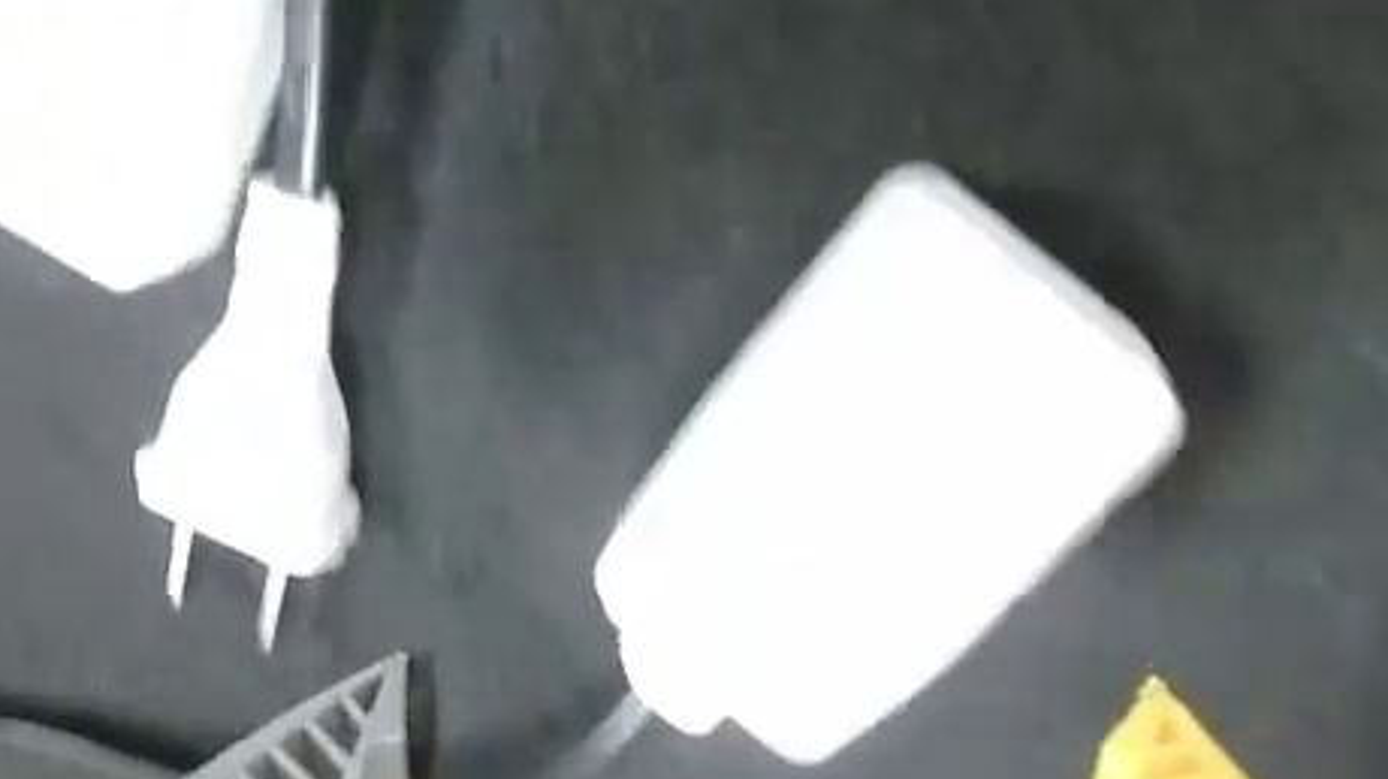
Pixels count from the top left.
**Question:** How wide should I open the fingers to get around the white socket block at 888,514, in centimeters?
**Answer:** 3.4

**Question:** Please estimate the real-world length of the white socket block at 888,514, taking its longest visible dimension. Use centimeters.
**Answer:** 6.0

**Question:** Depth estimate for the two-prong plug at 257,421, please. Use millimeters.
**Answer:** 153

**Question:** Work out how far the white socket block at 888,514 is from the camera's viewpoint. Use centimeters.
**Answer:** 12.4

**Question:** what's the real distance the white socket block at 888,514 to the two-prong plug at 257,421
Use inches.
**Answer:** 2.7

